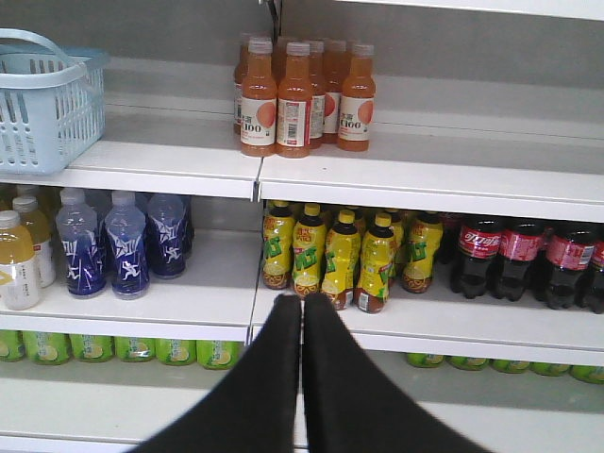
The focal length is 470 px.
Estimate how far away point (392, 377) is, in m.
1.13
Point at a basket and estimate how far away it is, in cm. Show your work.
Location: (51, 85)
Endpoints: (54, 43), (54, 172)
Span in pixels = 172 − 43 = 129 px
Physical span ≈ 18.4 cm
Depth = focal length × physical span / span in pixels = 470 × 18.4 / 129 = 67.0 cm
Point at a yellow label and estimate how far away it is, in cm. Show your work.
Location: (378, 249)
Endpoints: (361, 262), (390, 267)
Span in pixels = √((390 − 361)² + (267 − 262)²) = 29 px
Physical span ≈ 5.5 cm
Depth = focal length × physical span / span in pixels = 470 × 5.5 / 29 = 89.1 cm
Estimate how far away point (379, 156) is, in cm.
90.3
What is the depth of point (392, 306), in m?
0.97
